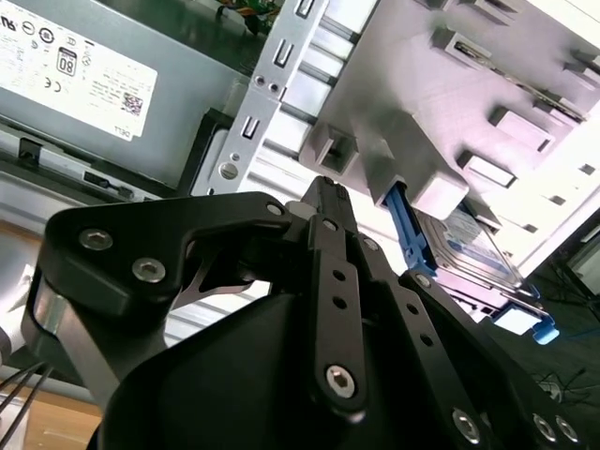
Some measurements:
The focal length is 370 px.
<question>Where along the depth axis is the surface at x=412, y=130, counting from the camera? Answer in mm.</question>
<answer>Approx. 302 millimetres.</answer>
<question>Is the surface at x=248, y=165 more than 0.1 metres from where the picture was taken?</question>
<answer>Yes.</answer>
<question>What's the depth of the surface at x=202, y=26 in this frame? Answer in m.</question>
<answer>Approx. 0.29 metres.</answer>
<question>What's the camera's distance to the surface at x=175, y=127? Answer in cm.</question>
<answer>Approx. 20 centimetres.</answer>
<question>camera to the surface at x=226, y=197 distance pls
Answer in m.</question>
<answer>Approx. 0.11 metres.</answer>
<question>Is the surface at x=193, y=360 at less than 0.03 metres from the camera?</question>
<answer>No.</answer>
